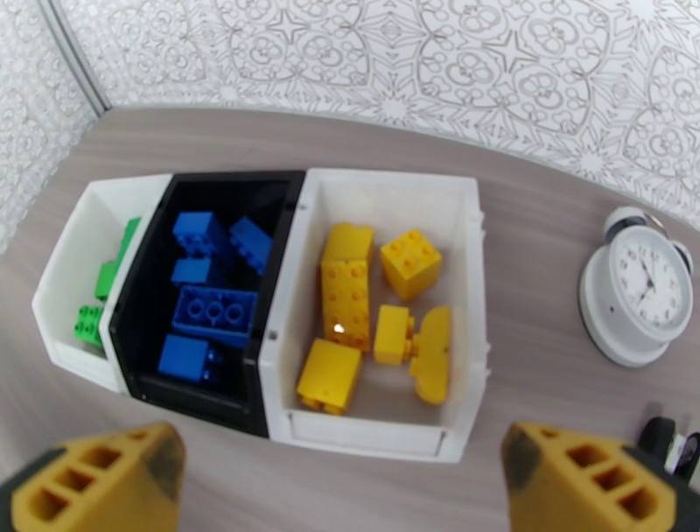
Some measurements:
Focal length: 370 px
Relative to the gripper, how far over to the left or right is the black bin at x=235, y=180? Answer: The sideways correction needed to align the end effector with the black bin at x=235, y=180 is 0.086 m left.
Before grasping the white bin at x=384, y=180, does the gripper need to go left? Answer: no
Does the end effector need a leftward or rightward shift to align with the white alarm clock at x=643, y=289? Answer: Measured against the claw, the white alarm clock at x=643, y=289 lies right.
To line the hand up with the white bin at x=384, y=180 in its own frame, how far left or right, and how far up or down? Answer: To line the gripper up with the white bin at x=384, y=180 in its own frame, it should move 0.024 m right and 0.026 m up.
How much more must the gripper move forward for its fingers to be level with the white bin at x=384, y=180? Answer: For the fingertips to be even with the white bin at x=384, y=180, the arm must advance 0.190 m.
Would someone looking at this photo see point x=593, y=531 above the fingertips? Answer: No.
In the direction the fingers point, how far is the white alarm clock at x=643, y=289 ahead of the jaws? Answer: Along the gripper's pointing direction, the white alarm clock at x=643, y=289 lies ahead of the fingertips by 0.125 m.
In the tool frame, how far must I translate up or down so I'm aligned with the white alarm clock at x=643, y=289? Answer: The TCP, moving up or down in the gripper's own frame to center on the white alarm clock at x=643, y=289, needs to go 0.026 m down.
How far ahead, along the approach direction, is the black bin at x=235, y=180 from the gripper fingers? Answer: Counting only the direction the gripper points, the black bin at x=235, y=180 is ahead of the jaw tips by 0.207 m.
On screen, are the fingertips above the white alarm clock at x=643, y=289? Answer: No.
